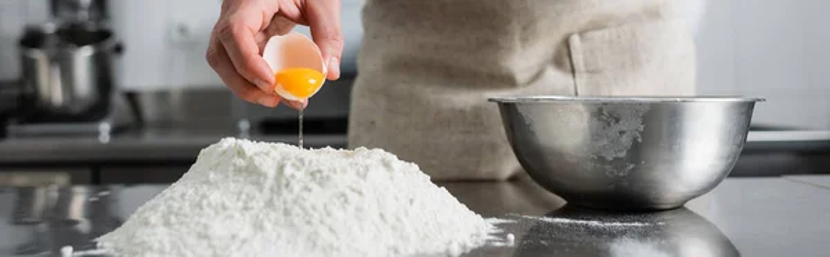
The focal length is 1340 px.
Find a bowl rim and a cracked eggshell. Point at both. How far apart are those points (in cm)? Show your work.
Bowl rim: pixel (624, 98), depth ≈ 106.2 cm
Cracked eggshell: pixel (292, 57), depth ≈ 108.3 cm
Offset across the image ≈ 26.7 cm
Depth offset = 108.3 - 106.2 = 2.1 cm
Distance = √(offset across the image² + depth offset²) = √(26.7² + 2.1²) = 26.8 cm
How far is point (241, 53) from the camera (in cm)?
102.9
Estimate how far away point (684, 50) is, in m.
1.384
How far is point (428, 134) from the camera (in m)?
1.352
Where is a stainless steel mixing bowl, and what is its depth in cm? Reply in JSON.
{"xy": [625, 147], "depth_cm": 105.6}
